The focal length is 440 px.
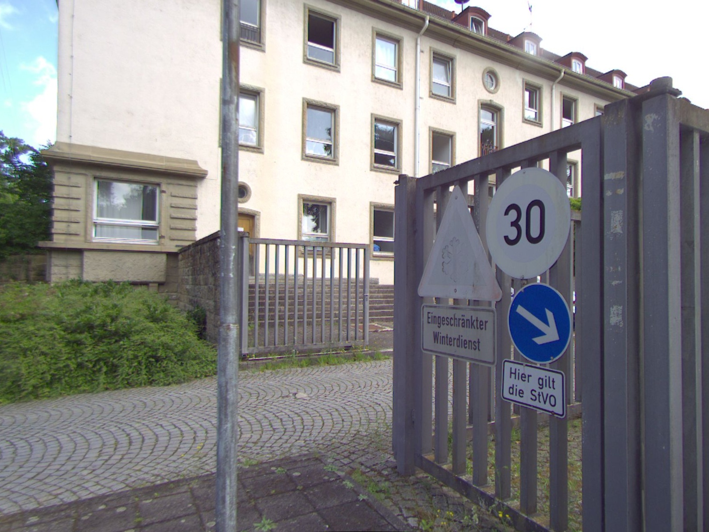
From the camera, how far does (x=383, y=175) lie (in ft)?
59.2

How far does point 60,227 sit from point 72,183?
126 cm

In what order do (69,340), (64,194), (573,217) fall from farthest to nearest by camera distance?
(64,194) → (69,340) → (573,217)

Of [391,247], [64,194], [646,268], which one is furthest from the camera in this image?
[64,194]

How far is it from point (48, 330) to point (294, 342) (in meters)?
4.01

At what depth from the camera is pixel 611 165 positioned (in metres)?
1.92

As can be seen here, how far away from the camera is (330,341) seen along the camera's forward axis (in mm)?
9017

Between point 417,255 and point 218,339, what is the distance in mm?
5973

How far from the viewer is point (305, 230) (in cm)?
1656

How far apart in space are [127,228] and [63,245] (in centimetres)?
189

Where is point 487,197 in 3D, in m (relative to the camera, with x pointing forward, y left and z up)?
(2.64, -0.81, 0.40)

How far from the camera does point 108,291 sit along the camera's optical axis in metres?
8.77

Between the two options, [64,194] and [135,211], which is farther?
[135,211]

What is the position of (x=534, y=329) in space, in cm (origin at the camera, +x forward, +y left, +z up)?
(1242, -518, -176)

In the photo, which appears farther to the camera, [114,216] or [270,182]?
[270,182]

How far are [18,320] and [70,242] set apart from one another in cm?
652

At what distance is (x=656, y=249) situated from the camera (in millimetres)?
1783

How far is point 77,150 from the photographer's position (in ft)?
42.4

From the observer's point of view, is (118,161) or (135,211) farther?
(135,211)

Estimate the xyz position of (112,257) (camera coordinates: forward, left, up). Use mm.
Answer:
(13162, 7179, 230)

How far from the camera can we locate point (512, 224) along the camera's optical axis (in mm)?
2446

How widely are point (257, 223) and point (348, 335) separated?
6571 millimetres

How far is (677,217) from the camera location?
1.94 meters
